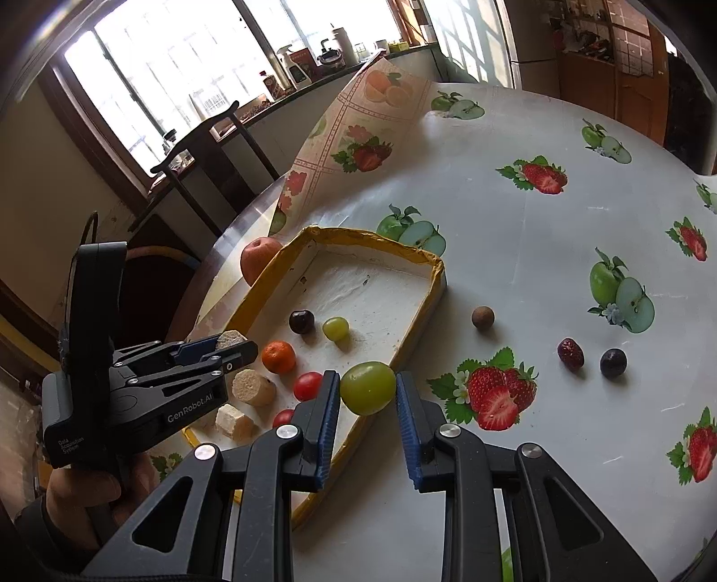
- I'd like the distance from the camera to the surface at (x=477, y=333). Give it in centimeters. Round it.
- That's 24 cm.
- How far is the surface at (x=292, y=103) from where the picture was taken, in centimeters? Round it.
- 98 cm, roughly.
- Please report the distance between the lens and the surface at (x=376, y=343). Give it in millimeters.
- It's roughly 269 mm from the lens.
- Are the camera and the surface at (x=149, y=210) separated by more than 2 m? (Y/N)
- N
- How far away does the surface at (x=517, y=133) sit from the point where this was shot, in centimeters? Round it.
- 29 cm.
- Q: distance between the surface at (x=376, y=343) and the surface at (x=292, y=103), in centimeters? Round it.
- 125 cm or so.
